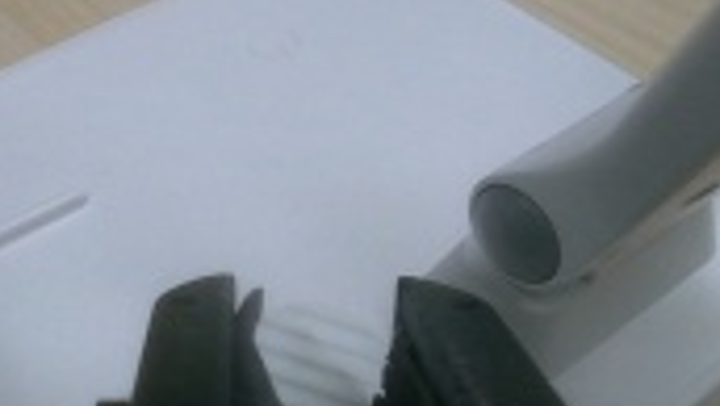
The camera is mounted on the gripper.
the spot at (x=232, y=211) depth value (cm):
14.4
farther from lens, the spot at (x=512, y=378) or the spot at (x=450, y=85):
spot at (x=450, y=85)
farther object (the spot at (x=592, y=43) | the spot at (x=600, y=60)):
spot at (x=592, y=43)
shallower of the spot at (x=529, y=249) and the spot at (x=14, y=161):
spot at (x=529, y=249)
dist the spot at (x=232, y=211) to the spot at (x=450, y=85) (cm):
4.9
